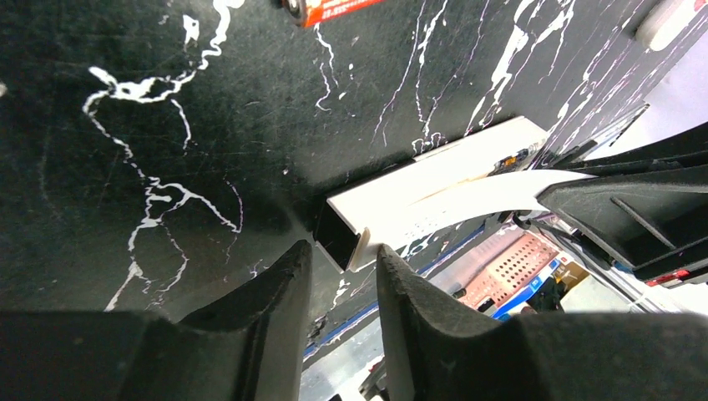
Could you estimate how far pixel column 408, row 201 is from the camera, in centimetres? 14.5 centimetres
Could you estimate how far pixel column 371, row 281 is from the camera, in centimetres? 27.9 centimetres
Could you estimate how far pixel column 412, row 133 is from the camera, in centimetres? 15.1 centimetres
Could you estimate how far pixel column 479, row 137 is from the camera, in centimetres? 19.0 centimetres
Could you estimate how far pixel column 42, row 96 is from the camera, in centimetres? 5.9 centimetres
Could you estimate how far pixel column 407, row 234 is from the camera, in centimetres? 15.3 centimetres
